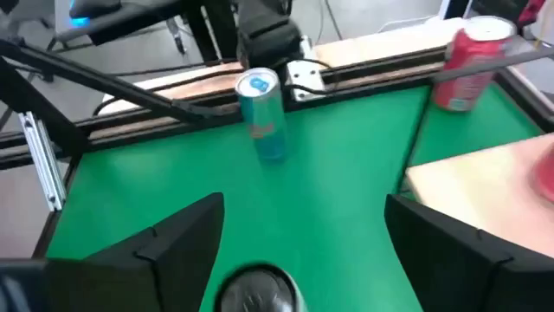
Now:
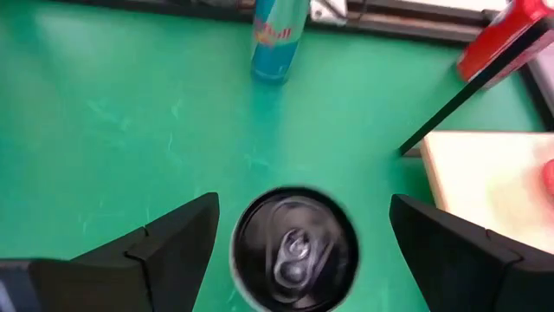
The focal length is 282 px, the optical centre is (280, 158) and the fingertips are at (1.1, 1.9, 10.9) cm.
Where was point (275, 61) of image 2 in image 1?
[270, 146]
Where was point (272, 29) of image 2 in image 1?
[259, 128]
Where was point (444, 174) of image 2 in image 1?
[430, 202]
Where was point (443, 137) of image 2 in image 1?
[423, 170]
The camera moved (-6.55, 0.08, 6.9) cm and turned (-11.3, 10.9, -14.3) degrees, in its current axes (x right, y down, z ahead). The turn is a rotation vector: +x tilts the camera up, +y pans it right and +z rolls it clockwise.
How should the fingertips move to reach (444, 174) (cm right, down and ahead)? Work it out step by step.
Match in image 1: (430, 202)
Lens distortion: small
Without the rotation = (430, 202) rotated by (11.3, -10.9, 14.3) degrees = (358, 171)
Disparity in x = 358 - 444 = -86 px
Pixels from centre = 358 - 280 = 78 px
Depth = (focal length * move right - pixels from centre * move ahead) / disparity = (282 * (-6.55) - 78 * 6.9) / (-86) = (-1847.1 - 538.2) / (-86) = -2385.3 / (-86) = 27.7 cm
Right of the camera = (x - centre x) * depth / focal length = (444 - 280) * 27.7 / 282 = 16.1 cm
Down from the camera = (y - centre y) * depth / focal length = (174 - 158) * 27.7 / 282 = 1.6 cm
Offset = (right, down, depth) - fingertips = (16.1, 1.6, 27.7) - (1.1, 1.9, 10.9) = (15.0, -0.3, 16.8) cm
Would the fingertips close on that exact spot? no
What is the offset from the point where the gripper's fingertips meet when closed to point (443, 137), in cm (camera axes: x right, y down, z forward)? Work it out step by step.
Match in image 1: (423, 170)
Lens distortion: small
Without the rotation = (423, 170) rotated by (11.3, -10.9, 14.3) degrees = (361, 142)
Disparity in x = 361 - 443 = -82 px
Pixels from centre = 361 - 280 = 81 px
Depth = (focal length * move right - pixels from centre * move ahead) / disparity = (282 * (-6.55) - 81 * 6.9) / (-82) = (-1847.1 - 558.9) / (-82) = -2406 / (-82) = 29.3 cm
Right of the camera ≈ 17.1 cm
Down from the camera ≈ -2.3 cm
Offset = (right, down, depth) - fingertips = (17.1, -2.3, 29.3) - (1.1, 1.9, 10.9) = (16.0, -4.2, 18.4) cm
Would the fingertips close on that exact spot? no
